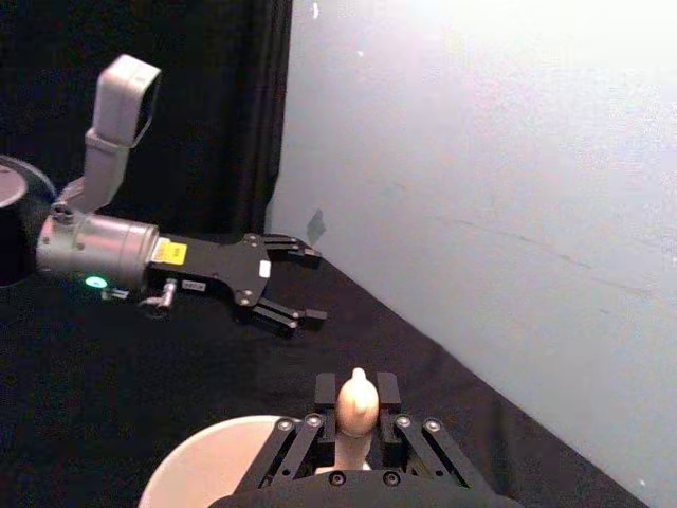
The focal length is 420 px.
Between the dark curtain at (212, 116) and the point at (179, 423), the one that comes first in depth is the point at (179, 423).
Along the camera's viewing axis, the point at (639, 133) is 36.4 centimetres out.
The dark curtain at (212, 116) lies at a distance from the point at (528, 454) of about 84.8 centimetres.
